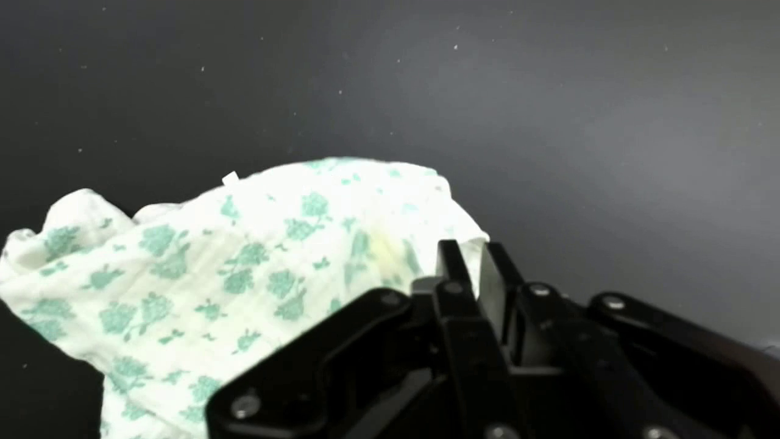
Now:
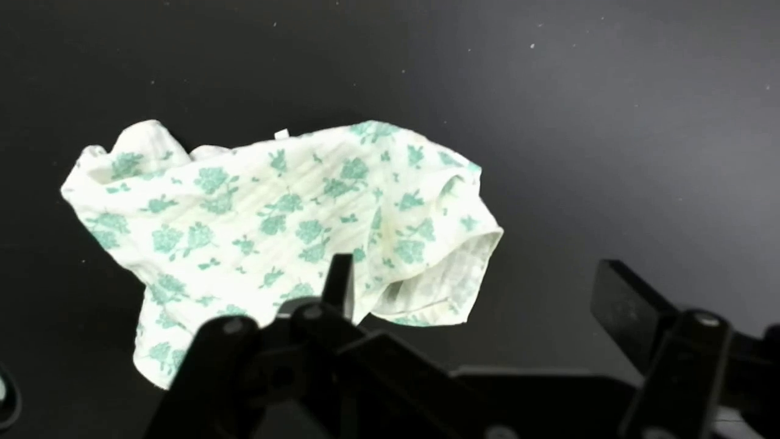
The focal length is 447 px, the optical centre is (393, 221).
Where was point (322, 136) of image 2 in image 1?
[273, 173]
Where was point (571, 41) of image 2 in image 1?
[491, 38]
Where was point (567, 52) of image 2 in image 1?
[489, 49]
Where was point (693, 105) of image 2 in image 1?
[613, 77]
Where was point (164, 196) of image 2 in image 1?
[107, 265]
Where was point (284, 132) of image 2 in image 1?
[232, 175]
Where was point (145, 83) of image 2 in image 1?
[69, 153]
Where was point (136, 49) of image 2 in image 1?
[54, 119]
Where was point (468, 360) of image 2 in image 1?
hidden
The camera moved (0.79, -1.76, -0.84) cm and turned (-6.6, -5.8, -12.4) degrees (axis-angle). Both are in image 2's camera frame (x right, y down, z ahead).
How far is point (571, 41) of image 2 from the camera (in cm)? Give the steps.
In image 1: (491, 38)
Lens distortion: small
Corrected for the turn = (491, 38) rotated by (6.6, 5.8, 12.4) degrees = (593, 1)
Disparity in y = 1 − 41 = -40 px
Pixels from centre = 1 − 221 = -220 px
Depth = (focal length × move down − pixels from centre × move ahead) ÷ disparity = (447 × (-1.76) − (-220) × (-0.84)) ÷ (-40) = (-786.72 − 184.8) ÷ (-40) = -971.52 ÷ (-40) = 24.3 cm
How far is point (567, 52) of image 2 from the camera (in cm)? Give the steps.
In image 1: (489, 49)
Lens distortion: small
Corrected for the turn = (489, 49) rotated by (6.6, 5.8, 12.4) degrees = (588, 13)
Disparity in y = 13 − 52 = -39 px
Pixels from centre = 13 − 221 = -208 px
Depth = (focal length × move down − pixels from centre × move ahead) ÷ disparity = (447 × (-1.76) − (-208) × (-0.84)) ÷ (-39) = (-786.72 − 174.72) ÷ (-39) = -961.44 ÷ (-39) = 24.7 cm
